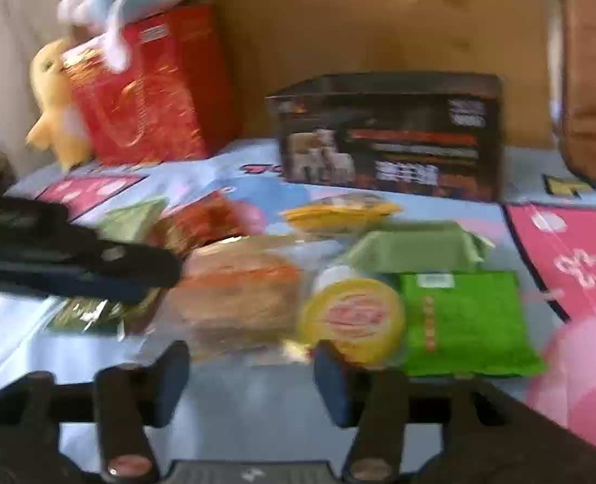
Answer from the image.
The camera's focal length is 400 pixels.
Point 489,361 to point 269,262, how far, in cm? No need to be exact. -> Point 489,361 and point 269,262 sit about 12 cm from each other.
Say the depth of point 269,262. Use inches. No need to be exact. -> Point 269,262 sits 8 in from the camera.
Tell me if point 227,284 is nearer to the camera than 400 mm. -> yep
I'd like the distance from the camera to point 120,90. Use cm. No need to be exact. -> The camera sees point 120,90 at a depth of 47 cm.
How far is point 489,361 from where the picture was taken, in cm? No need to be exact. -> The depth of point 489,361 is 15 cm.
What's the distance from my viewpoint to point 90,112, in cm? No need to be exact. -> From where the picture was taken, point 90,112 is about 50 cm away.
